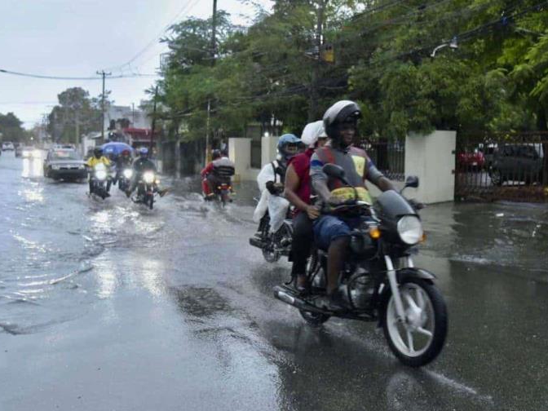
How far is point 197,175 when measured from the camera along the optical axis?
110 ft

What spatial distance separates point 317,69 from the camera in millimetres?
20923

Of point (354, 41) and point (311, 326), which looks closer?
point (311, 326)

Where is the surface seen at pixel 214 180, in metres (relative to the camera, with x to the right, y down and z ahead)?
(-1.42, -0.60, 15.94)

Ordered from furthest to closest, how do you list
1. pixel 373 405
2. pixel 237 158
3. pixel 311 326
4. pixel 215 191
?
pixel 237 158
pixel 215 191
pixel 311 326
pixel 373 405

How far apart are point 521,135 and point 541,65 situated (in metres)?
2.77

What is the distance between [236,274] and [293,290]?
2.60 m

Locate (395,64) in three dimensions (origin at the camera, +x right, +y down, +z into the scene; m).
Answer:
(3.14, -3.65, 16.94)

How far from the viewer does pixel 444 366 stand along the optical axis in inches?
187

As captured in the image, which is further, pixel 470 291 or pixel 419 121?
pixel 419 121

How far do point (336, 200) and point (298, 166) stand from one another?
0.89 m

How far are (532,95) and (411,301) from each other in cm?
1611

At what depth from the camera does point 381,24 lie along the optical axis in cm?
1933

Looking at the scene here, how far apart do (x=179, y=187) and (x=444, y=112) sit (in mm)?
11508

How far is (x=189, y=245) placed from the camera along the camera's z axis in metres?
10.5

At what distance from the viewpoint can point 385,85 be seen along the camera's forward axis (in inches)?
665

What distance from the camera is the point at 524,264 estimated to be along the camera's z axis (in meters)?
9.20

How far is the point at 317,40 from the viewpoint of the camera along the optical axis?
813 inches

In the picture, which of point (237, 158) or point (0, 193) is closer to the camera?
point (0, 193)

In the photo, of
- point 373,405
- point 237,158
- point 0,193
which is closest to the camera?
point 373,405

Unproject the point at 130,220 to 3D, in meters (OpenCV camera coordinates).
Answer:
(-3.02, 0.32, 13.93)

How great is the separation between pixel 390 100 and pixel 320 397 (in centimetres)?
1345

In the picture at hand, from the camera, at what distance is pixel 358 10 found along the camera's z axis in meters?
21.5
